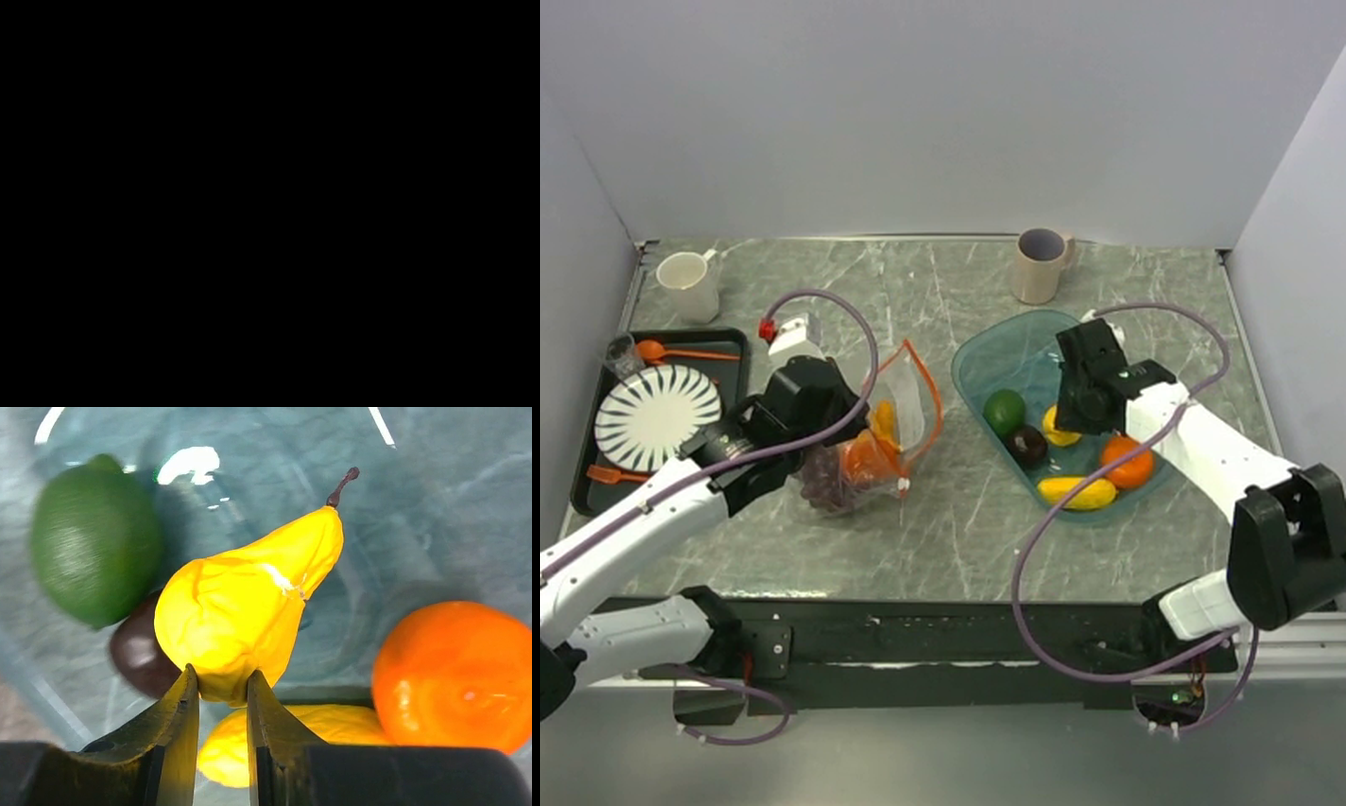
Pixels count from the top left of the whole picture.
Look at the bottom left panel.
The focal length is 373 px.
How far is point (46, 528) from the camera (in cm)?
17.5
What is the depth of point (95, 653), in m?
0.264
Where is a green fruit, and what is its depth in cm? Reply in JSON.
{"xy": [95, 553], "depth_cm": 17.7}
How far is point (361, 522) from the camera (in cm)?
21.0
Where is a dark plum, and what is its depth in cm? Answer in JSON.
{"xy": [140, 655], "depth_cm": 19.3}
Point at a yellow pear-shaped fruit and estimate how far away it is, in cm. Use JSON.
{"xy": [244, 609], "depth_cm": 13.1}
